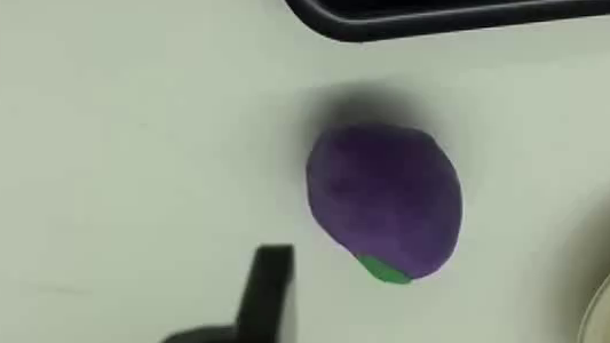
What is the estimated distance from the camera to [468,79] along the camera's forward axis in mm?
422

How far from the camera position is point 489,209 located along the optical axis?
1.494ft

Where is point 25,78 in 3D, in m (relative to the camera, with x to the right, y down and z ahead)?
(-0.133, -0.045, 0.410)

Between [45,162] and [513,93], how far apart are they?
0.240 metres

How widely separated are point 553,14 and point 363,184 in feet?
0.394

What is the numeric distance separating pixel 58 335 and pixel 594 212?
30.5cm

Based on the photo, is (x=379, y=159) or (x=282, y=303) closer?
(x=282, y=303)

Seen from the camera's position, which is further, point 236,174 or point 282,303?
point 236,174

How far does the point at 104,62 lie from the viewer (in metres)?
0.408

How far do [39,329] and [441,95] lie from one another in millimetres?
254

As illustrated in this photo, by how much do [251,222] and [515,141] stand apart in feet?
0.481

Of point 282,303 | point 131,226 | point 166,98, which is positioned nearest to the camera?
point 282,303

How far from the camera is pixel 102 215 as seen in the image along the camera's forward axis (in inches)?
17.49

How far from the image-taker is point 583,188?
45.2 centimetres

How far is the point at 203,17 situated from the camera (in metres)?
0.401

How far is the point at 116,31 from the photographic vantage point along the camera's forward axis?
402 mm

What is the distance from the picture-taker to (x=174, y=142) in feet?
1.405

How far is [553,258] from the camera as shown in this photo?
0.471 metres

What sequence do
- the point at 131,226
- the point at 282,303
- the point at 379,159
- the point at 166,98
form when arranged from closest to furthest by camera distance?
the point at 282,303 → the point at 379,159 → the point at 166,98 → the point at 131,226

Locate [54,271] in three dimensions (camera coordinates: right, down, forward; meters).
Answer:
(-0.133, 0.054, 0.457)

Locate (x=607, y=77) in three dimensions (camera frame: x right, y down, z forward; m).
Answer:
(0.156, -0.049, 0.425)

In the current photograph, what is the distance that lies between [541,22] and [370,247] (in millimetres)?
144
